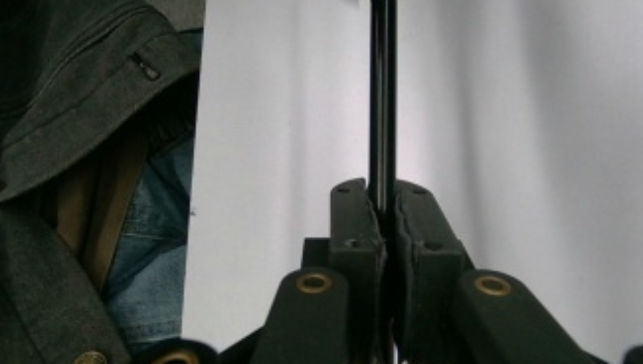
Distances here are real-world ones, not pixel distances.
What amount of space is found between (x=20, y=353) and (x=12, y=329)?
1.4cm

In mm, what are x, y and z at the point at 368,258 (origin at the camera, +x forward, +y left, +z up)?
(81, -9, -14)

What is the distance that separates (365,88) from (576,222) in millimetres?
104

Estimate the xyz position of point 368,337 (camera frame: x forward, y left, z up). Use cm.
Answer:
(8.3, -0.9, -3.0)

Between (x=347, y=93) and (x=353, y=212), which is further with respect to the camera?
(x=347, y=93)

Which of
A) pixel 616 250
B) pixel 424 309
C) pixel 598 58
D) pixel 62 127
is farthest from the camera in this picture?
pixel 62 127

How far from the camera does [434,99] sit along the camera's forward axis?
0.190 metres

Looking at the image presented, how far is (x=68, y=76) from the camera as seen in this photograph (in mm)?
273

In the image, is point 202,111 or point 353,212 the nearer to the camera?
point 353,212

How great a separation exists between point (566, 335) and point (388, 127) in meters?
0.057

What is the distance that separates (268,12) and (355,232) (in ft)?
0.555

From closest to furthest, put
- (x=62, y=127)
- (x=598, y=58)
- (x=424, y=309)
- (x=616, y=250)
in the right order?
(x=424, y=309), (x=616, y=250), (x=598, y=58), (x=62, y=127)

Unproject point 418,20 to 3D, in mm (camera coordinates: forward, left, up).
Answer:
(206, -47, 78)

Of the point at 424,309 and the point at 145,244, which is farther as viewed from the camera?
the point at 145,244

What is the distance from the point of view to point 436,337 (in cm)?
8.0

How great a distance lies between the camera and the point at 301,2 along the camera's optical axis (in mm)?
221

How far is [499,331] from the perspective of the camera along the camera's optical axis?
6.1cm

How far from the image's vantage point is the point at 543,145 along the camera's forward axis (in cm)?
17.5

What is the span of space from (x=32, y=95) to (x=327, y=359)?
0.298m

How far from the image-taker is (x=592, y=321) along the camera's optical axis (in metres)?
0.150

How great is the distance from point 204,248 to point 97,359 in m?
0.122

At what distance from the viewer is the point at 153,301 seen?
0.265 metres

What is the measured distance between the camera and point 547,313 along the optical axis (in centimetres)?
6.4
